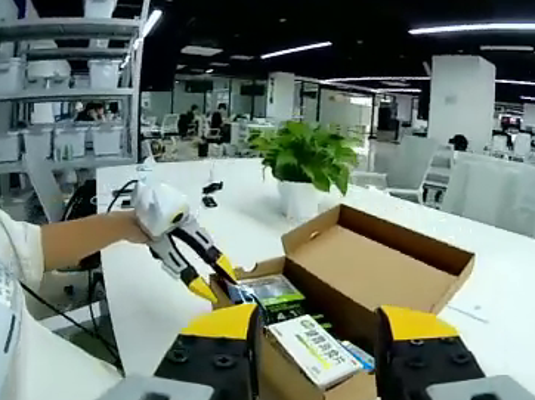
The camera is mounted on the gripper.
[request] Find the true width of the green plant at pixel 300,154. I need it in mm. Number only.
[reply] 179
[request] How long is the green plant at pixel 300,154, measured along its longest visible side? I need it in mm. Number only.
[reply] 362
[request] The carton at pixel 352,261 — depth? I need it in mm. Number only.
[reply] 517
